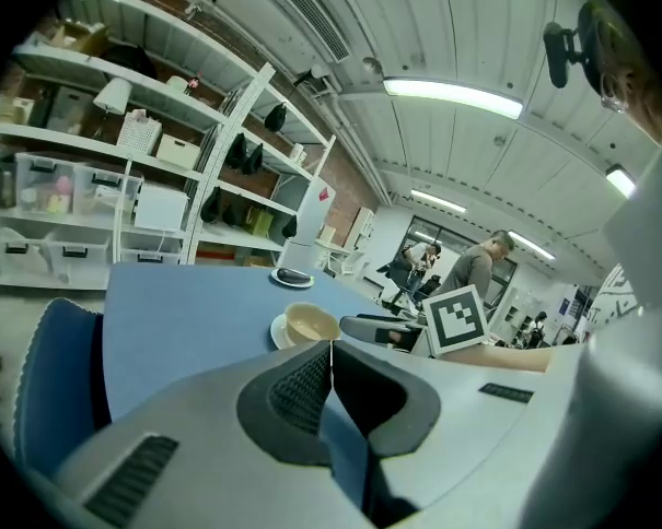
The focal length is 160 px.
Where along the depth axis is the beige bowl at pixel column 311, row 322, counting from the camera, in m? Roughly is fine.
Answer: 0.35 m.
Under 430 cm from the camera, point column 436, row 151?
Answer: Yes.
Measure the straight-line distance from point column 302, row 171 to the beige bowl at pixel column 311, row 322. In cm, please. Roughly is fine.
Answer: 155 cm.
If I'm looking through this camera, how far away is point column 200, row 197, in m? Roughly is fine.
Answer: 0.89 m.
